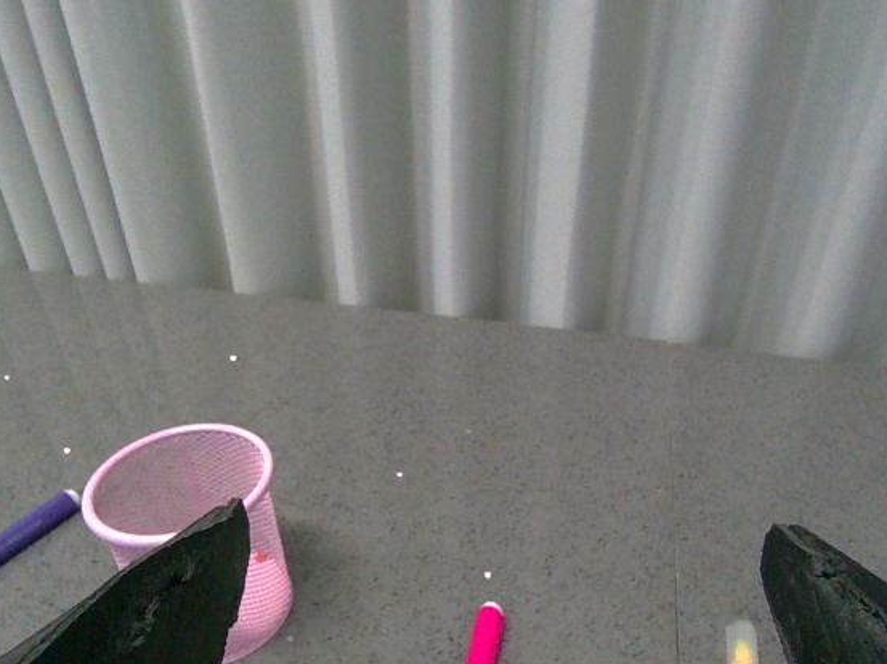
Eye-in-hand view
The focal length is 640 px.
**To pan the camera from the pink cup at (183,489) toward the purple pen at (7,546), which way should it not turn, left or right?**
Right

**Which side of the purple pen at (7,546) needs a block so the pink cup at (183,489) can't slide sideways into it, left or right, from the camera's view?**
Right

